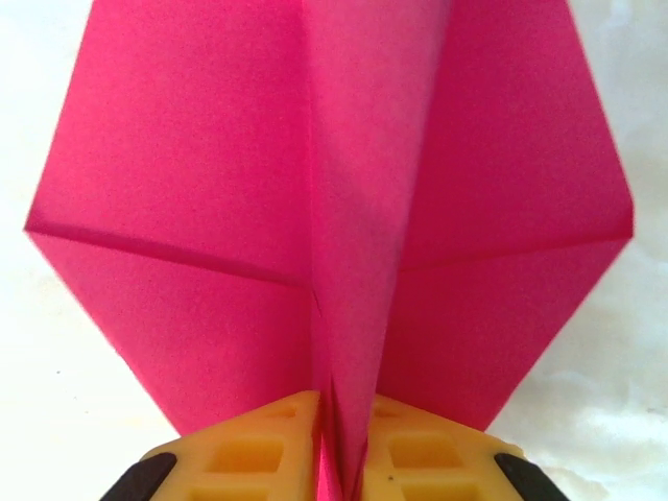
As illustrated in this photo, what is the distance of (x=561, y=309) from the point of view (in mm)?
89

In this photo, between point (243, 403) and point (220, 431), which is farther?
point (243, 403)

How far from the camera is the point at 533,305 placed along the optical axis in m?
0.088

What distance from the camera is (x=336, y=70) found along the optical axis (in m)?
0.074

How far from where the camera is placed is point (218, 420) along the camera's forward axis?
9.2 cm

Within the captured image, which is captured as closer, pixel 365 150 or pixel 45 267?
pixel 365 150

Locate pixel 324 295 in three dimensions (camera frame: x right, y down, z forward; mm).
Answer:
(-2, 8, 80)

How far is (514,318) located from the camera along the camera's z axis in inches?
3.49

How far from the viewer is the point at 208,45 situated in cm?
7.9

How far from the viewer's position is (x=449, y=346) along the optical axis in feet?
0.292

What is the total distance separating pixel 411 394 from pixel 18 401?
3.88 inches

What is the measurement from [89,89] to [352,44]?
0.171ft

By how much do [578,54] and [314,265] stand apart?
0.215 feet

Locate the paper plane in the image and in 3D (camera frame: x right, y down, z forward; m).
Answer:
(334,209), at (0.000, -0.008, 0.076)

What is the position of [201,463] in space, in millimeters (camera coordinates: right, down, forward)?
(-20, 32, 62)

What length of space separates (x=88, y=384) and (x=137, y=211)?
49 millimetres

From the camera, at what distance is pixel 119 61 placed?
0.258 feet
